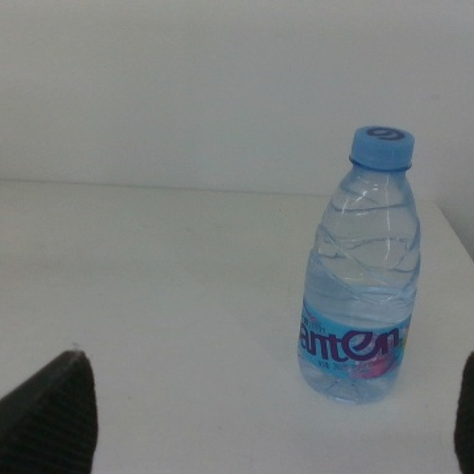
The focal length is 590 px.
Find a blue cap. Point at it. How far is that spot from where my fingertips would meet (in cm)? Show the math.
Where the fingertips would meet: at (278, 394), depth ≈ 11.9 cm
Blue cap: at (382, 145), depth ≈ 30.5 cm
Ahead = object depth − fingertip depth = 30.5 − 11.9 = 18.6 cm
Right of the fingertips ≈ 6.3 cm
Down from the fingertips ≈ -7.8 cm
Total distance = √(ahead² + right² + down²) = √(18.6² + 6.3² + (-7.8)²) = 21.1 cm
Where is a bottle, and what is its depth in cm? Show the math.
Location: (361, 275)
Edge pixels: (343, 400), (384, 127)
Size in pixels = √((384 − 343)² + (400 − 127)²) = 276 px
Physical size ≈ 16.8 cm
Depth = focal length × physical size ÷ size in pixels = 590 × 16.8 ÷ 276 = 35.9 cm
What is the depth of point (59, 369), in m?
0.105
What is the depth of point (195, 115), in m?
0.625
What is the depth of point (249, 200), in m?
0.644
